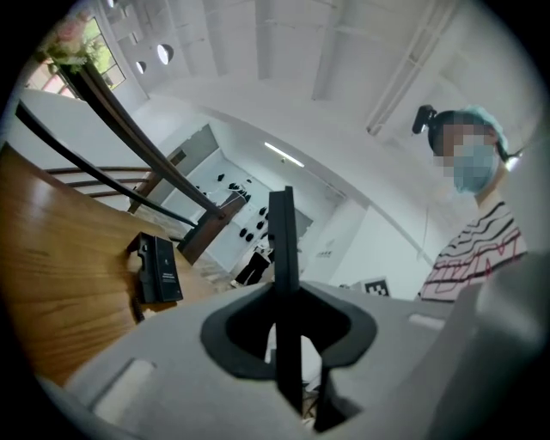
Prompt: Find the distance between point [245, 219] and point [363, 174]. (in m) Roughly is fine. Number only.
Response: 3.0

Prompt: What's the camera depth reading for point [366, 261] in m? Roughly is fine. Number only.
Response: 1.2

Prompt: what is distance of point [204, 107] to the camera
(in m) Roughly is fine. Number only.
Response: 2.0

